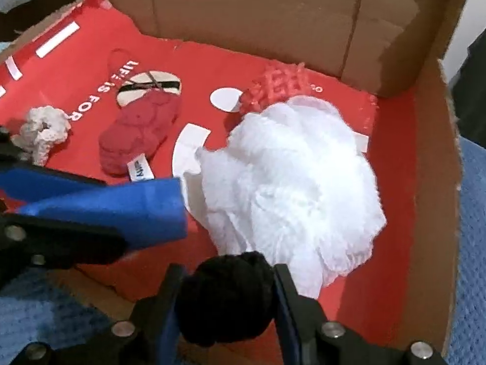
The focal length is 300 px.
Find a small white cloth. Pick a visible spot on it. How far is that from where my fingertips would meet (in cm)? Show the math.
Where the fingertips would meet: at (231, 280), depth ≈ 12.9 cm
Small white cloth: at (291, 191), depth ≈ 12.2 cm
Ahead = object depth − fingertip depth = 12.2 − 12.9 = -0.7 cm
Right of the fingertips ≈ 2.5 cm
Down from the fingertips ≈ -3.9 cm
Total distance = √(ahead² + right² + down²) = √((-0.7)² + 2.5² + (-3.9)²) = 4.7 cm
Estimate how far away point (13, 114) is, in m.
0.219
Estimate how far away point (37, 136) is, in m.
0.187
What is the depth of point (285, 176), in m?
0.123
